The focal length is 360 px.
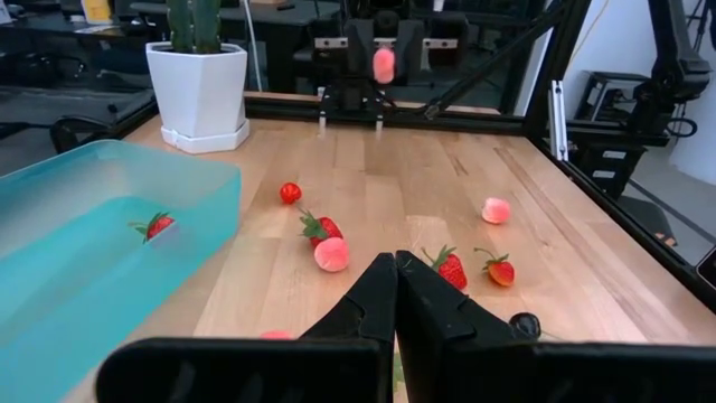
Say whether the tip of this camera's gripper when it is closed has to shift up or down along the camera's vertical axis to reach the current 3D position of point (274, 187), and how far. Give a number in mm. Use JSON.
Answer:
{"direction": "up", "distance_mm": 43}

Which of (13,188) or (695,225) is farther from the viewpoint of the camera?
(695,225)

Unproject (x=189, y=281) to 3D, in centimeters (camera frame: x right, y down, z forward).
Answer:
(-15.5, 6.9, 32.6)

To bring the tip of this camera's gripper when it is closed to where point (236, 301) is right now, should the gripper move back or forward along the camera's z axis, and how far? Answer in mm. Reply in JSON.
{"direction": "forward", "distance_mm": 201}

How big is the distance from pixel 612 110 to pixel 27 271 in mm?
3816

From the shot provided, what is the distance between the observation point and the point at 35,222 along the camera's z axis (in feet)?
1.16

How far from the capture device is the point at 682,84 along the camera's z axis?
641 mm

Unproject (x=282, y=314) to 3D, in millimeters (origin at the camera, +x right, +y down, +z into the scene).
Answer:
(-66, 91, 304)

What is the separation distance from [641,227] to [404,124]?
0.42 metres

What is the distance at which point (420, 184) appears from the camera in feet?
1.71

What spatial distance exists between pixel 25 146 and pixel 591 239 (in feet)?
10.16

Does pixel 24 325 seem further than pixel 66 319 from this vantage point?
Yes

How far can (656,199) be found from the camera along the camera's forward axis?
2515 mm

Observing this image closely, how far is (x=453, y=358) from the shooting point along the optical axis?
0.182 ft

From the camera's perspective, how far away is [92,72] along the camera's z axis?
3.11 metres

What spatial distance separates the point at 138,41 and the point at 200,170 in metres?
1.79

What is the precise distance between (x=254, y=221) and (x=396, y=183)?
0.686 ft

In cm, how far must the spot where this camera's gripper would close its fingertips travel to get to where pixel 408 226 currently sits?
32.2

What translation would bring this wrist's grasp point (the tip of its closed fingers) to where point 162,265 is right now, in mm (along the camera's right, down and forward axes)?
(-168, 29, 178)

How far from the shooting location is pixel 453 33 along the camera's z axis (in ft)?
1.40

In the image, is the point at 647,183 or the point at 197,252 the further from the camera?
the point at 647,183

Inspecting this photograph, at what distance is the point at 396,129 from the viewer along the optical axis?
709 mm

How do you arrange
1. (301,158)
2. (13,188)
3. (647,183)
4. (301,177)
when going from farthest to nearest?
(647,183) > (301,158) > (301,177) > (13,188)

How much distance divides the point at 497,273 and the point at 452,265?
52 millimetres

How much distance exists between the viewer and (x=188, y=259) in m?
0.32

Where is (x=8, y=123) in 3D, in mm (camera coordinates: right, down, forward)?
(-2505, -580, 2550)

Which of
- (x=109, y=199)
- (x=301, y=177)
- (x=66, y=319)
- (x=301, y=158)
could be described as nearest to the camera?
(x=66, y=319)
